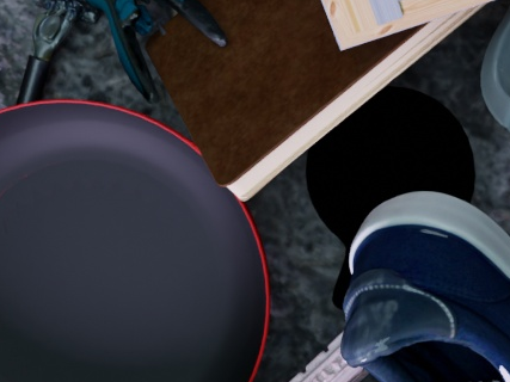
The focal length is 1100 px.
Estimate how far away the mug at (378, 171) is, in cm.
59.3
